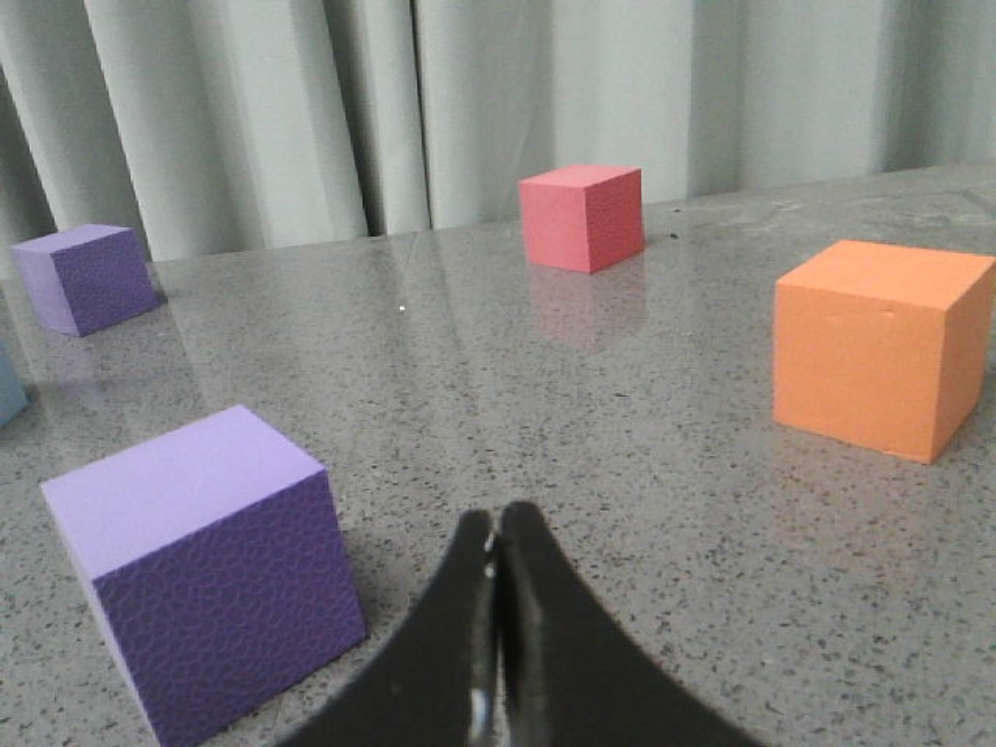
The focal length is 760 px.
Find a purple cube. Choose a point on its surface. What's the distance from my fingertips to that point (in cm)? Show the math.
Where the fingertips would meet: pixel (512, 565), depth ≈ 11.7 cm
Purple cube: pixel (210, 565), depth ≈ 19.3 cm
Forward = object depth - fingertip depth = 19.3 - 11.7 = 7.6 cm
Right of the fingertips ≈ -7.4 cm
Down from the fingertips ≈ 2.1 cm
Distance = √(forward² + right² + down²) = √(7.6² + (-7.4)² + 2.1²) = 10.8 cm
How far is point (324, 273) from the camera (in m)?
0.595
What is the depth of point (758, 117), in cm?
68.7
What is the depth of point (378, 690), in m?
0.070
